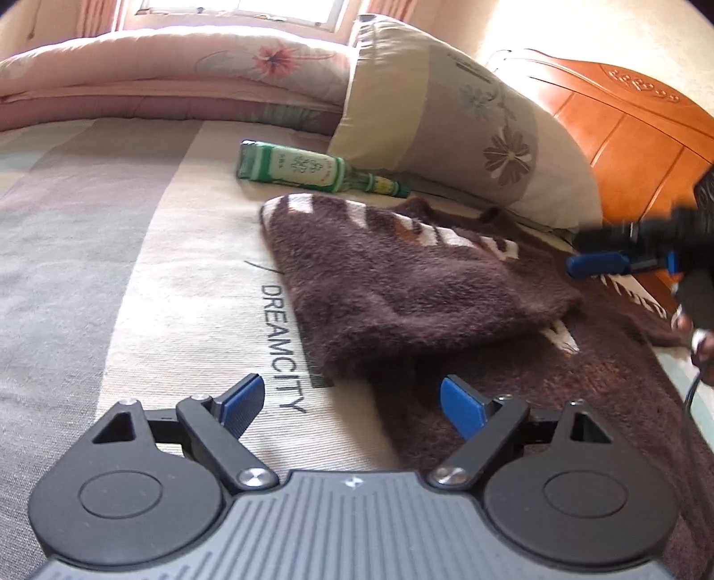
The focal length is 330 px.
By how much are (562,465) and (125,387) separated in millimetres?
181

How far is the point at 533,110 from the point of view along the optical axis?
51.0cm

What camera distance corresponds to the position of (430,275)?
25.5cm

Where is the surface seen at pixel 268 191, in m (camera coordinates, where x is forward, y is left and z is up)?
(0.350, 0.097, 0.117)

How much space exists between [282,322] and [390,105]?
0.386 meters

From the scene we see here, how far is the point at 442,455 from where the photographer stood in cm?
14.7

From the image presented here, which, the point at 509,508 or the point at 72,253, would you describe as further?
the point at 72,253

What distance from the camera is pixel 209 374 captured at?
0.533ft

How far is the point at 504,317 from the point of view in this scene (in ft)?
0.777

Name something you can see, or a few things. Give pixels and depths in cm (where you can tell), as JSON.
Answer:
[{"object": "brown sweater", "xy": [401, 294], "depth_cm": 22.7}, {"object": "orange wooden headboard", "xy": [633, 133]}, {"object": "striped bedsheet", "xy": [133, 267], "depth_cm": 20.0}, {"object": "green bottle", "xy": [312, 171], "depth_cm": 37.8}, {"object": "flowered pillow", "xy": [469, 133], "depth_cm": 46.0}, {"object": "pink flowered quilt", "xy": [178, 72], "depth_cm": 44.5}]

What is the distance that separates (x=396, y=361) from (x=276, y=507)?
0.462 ft

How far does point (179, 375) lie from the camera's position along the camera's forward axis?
0.155 metres

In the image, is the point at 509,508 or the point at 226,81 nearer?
the point at 509,508

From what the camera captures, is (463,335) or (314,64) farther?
(314,64)

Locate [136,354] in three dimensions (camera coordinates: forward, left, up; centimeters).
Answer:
(15.3, 12.1, -3.2)

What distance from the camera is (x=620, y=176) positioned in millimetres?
760

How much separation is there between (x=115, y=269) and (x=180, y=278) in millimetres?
53

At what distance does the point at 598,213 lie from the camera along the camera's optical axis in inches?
23.05
